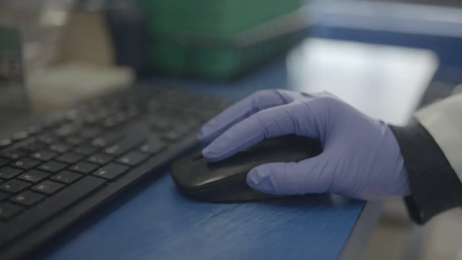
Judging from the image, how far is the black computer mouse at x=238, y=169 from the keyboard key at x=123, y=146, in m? about 0.11 m
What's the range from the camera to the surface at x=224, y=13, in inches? about 30 in
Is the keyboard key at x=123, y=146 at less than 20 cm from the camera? no
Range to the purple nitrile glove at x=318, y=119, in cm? about 51 cm
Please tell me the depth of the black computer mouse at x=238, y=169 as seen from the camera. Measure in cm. about 49 cm
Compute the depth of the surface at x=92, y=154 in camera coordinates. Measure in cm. about 52 cm
